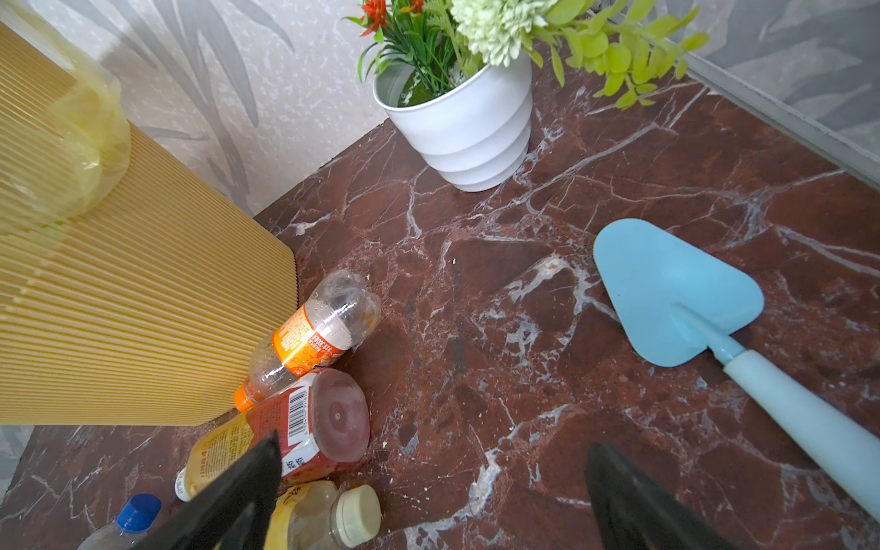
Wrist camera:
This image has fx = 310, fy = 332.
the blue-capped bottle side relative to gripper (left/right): Left
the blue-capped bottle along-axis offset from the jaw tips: 11.4 cm
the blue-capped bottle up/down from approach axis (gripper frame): 24.8 cm down
